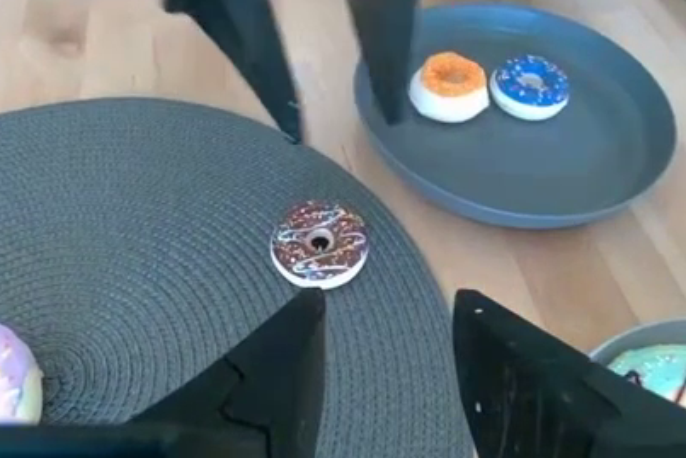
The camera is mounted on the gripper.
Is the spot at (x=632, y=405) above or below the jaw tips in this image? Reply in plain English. In the image, the spot at (x=632, y=405) is below the jaw tips.
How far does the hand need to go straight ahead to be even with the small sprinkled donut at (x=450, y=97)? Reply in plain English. Around 242 millimeters to go.
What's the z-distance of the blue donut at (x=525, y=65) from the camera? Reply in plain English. That's 356 millimeters.
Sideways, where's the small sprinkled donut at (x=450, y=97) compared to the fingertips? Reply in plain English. Around 52 millimeters right.
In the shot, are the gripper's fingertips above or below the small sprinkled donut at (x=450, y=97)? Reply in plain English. The gripper's fingertips appear below the small sprinkled donut at (x=450, y=97) in the shot.
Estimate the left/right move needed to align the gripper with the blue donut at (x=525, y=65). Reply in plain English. Roughly 106 millimeters right.
